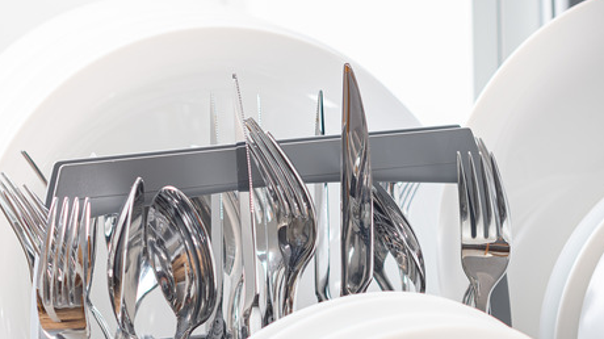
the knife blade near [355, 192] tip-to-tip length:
4.2 inches
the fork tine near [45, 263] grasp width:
0.2 inches
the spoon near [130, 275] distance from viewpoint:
28.4 inches
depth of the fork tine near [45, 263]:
26.0 inches
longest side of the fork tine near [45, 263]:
2.1 inches
